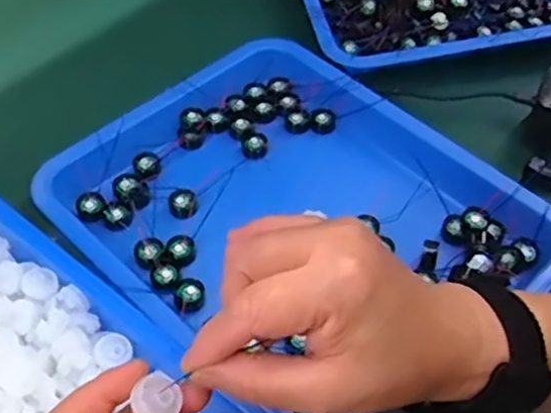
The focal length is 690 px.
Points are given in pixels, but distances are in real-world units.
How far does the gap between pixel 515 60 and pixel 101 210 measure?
15.59 inches

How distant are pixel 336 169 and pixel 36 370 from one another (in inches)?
10.65

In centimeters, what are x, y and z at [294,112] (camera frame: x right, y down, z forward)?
(1.6, -8.0, 58.7)

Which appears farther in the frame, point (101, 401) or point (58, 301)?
point (58, 301)

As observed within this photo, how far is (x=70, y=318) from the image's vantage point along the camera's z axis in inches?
16.39

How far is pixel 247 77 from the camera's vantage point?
23.85 inches

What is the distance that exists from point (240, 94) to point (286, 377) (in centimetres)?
37.2

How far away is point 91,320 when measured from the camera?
0.421 m

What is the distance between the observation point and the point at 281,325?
0.260 meters

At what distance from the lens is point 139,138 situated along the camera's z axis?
21.40 inches

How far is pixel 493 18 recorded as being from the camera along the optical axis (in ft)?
2.125

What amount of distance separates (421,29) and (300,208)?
0.777 ft

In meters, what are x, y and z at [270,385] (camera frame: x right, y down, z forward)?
(-0.002, 0.071, 0.272)

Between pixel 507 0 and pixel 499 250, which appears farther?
pixel 507 0

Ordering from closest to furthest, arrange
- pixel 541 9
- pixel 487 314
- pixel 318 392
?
1. pixel 318 392
2. pixel 487 314
3. pixel 541 9

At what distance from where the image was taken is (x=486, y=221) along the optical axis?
19.34 inches

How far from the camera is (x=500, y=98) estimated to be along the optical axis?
0.590m

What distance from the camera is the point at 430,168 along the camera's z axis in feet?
1.758

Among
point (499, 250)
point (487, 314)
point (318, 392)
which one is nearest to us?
point (318, 392)

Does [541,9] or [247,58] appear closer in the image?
[247,58]

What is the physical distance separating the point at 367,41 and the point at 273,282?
0.417 metres

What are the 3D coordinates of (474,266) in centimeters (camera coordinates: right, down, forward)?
(14.0, 4.2, 47.6)

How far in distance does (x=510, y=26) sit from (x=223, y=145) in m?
0.305
